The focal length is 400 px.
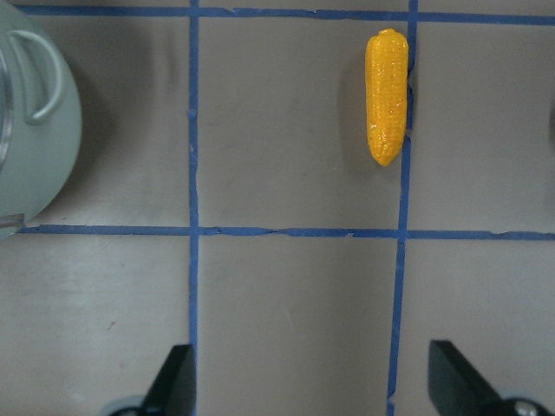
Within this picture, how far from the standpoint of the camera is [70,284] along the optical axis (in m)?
0.457

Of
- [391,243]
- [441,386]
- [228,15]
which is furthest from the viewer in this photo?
[391,243]

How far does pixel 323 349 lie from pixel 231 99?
0.999ft

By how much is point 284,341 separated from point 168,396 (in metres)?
0.372

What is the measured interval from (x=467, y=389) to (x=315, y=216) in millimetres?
339

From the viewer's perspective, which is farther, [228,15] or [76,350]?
[76,350]

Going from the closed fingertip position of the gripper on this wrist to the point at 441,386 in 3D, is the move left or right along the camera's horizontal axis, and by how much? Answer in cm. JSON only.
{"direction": "right", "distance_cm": 4.3}

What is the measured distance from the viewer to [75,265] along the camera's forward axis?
17.89 inches

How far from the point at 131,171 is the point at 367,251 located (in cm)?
27.9

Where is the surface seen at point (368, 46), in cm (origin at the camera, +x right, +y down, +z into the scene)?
(8.7, -16.2, 40.9)

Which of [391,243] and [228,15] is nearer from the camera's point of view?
[228,15]

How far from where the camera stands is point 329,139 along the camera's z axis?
442 mm

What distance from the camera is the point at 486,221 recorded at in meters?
0.455

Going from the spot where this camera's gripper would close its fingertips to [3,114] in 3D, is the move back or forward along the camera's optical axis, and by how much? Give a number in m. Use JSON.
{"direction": "forward", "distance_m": 0.146}

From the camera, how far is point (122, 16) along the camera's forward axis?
0.424 metres

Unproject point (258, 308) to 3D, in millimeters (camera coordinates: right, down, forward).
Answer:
(-28, 120, 463)

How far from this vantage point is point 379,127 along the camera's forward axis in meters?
0.408

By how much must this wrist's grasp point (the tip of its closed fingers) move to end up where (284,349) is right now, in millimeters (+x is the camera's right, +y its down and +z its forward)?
(-8, 109, 309)

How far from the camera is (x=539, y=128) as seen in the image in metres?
0.443

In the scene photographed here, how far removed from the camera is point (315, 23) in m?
0.428

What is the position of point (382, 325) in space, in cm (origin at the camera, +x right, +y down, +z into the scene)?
(11.7, 14.0, 46.7)

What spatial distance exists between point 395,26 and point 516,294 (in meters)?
0.334

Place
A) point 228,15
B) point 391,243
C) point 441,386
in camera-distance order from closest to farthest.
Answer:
1. point 441,386
2. point 228,15
3. point 391,243

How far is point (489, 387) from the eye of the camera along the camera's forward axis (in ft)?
0.374

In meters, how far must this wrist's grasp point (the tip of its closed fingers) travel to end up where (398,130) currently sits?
0.301

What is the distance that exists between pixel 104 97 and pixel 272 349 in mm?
340
